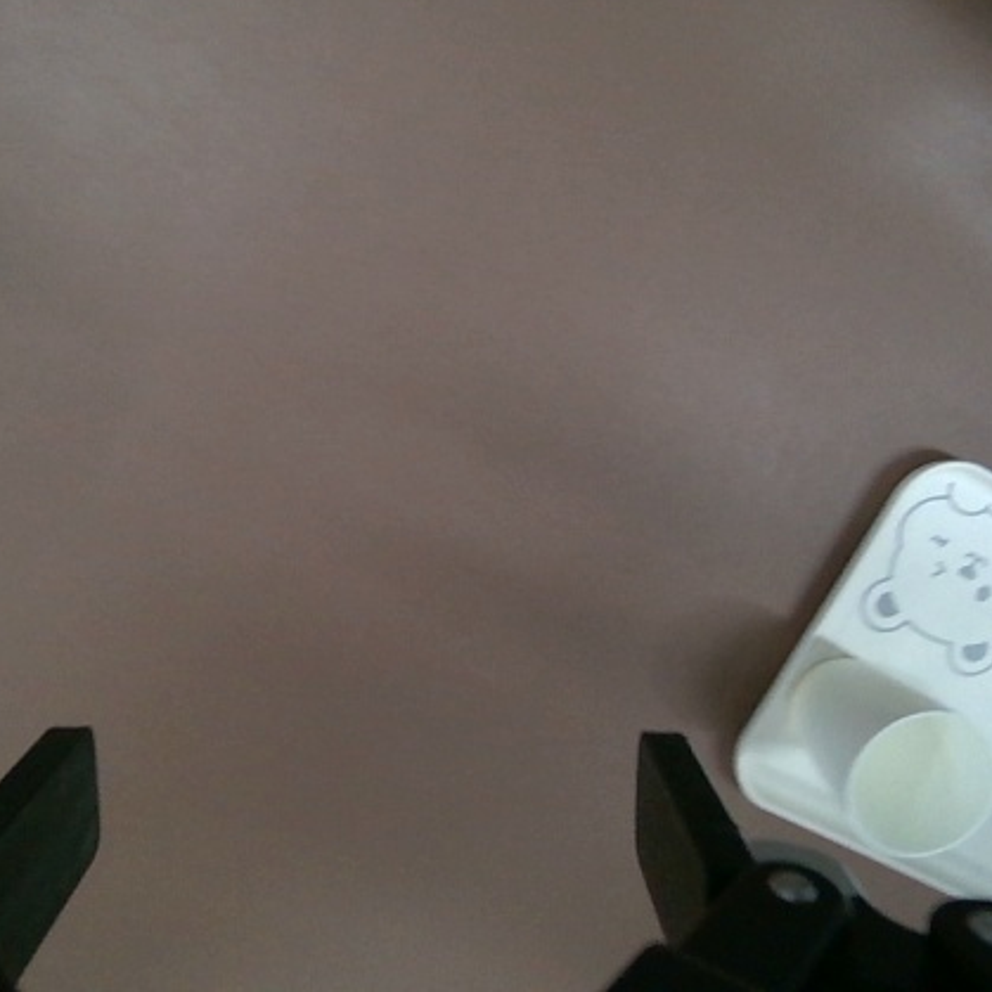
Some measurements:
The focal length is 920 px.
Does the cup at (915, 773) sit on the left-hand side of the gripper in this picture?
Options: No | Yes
No
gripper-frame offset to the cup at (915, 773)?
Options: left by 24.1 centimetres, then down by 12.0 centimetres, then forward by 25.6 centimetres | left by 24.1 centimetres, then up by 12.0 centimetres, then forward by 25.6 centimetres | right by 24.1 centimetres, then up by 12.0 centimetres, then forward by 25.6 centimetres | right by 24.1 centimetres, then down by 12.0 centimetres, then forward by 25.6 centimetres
right by 24.1 centimetres, then down by 12.0 centimetres, then forward by 25.6 centimetres
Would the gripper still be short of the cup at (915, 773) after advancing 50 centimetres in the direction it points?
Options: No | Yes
No
